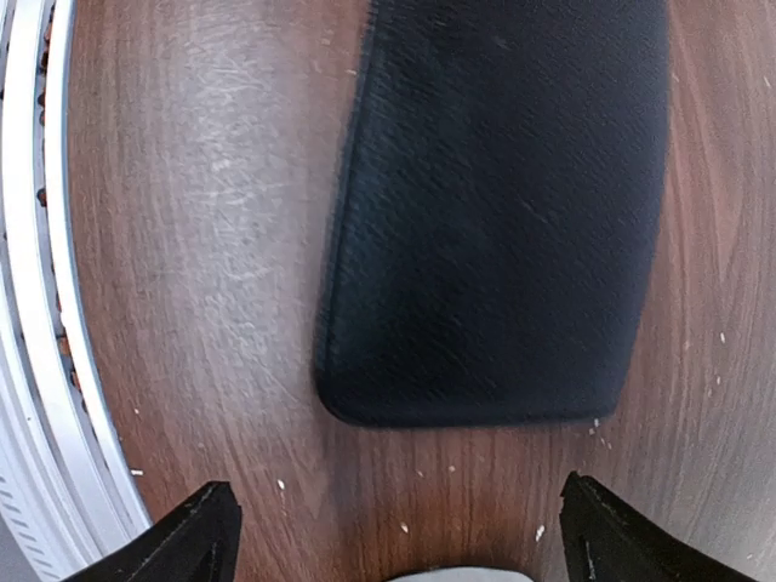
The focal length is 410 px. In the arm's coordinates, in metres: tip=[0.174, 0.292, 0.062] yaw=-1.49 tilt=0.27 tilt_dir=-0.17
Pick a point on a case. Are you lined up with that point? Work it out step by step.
Case: at (497, 206)
Going straight down, the gripper lands at: (390, 421)
Offset right in the picture ≈ 0.037 m
Offset up in the picture ≈ 0.074 m
Picture right, in the arm's axes = (cos(yaw), sin(yaw)) = (cos(-1.49), sin(-1.49)) = (0.081, -0.997)
Picture up, in the arm's axes = (-sin(yaw), cos(yaw)) = (0.997, 0.081)
Move = offset right × picture right + offset up × picture up = 0.037 × (0.081, -0.997) + 0.074 × (0.997, 0.081) = (0.077, -0.031) m
Target = tip + move = (0.174, 0.292) + (0.077, -0.031) = (0.251, 0.261) m
Distance to move = √(0.077² + (-0.031)²) = 0.083 m
Lined up (within 0.02 m)? 0.083 ≥ 0.02, so no
